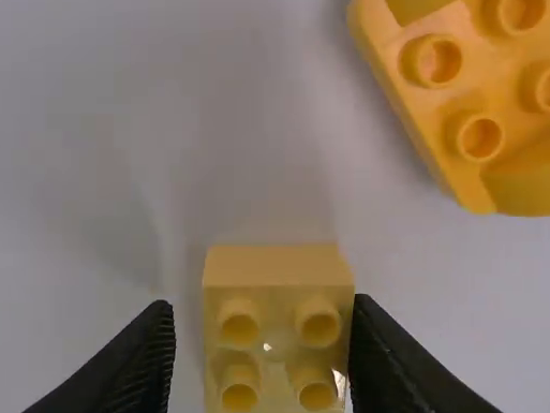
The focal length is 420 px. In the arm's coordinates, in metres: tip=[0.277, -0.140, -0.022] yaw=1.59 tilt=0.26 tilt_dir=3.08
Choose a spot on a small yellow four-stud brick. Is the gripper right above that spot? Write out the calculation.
Small yellow four-stud brick: pixel (278, 327)
Spot straight below the gripper: (262, 321)
Offset right in the image ≈ 0.003 m
Offset up in the image ≈ 0.004 m
Image right, in the arm's axes = (cos(yaw), sin(yaw)) = (cos(1.59), sin(1.59)) = (-0.019, 1.000)
Image up, in the arm's axes = (-sin(yaw), cos(yaw)) = (-1.000, -0.019)
Move = offset right × image right + offset up × image up = 0.003 × (-0.019, 1.000) + 0.004 × (-1.000, -0.019) = (-0.004, 0.003) m
Goal = tip + move = (0.277, -0.140) + (-0.004, 0.003) = (0.273, -0.137) m
Distance to move = √((-0.004)² + 0.003²) = 0.005 m
Lined up (within 0.02 m)? 0.005 < 0.02, so yes
